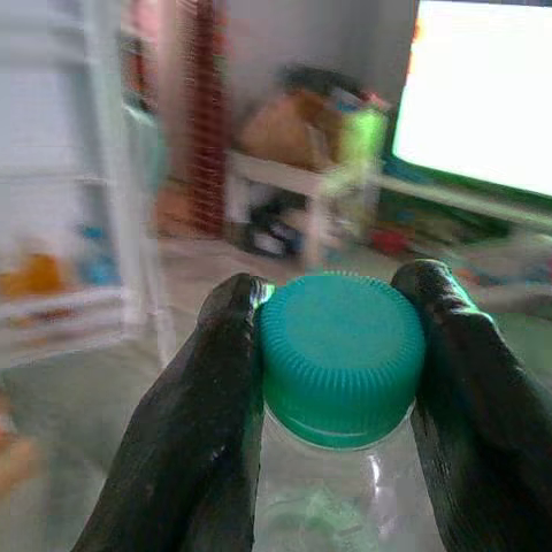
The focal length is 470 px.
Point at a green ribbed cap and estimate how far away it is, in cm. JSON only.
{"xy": [342, 334], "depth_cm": 8.1}
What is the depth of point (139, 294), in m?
0.951
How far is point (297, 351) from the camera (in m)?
0.077
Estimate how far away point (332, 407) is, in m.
0.074
